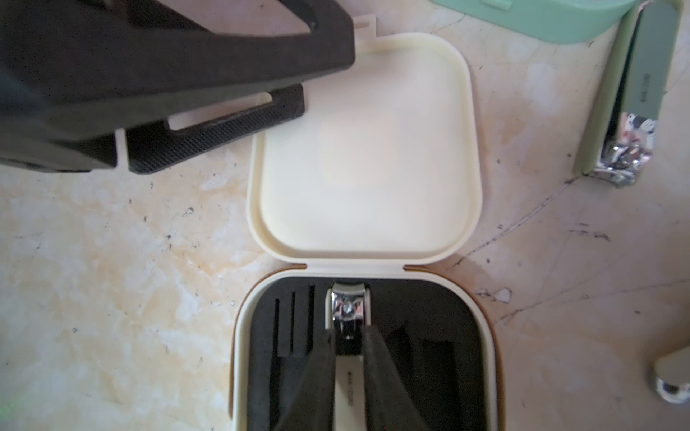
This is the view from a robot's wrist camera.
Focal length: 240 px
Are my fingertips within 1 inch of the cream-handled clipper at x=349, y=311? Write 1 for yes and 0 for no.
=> 1
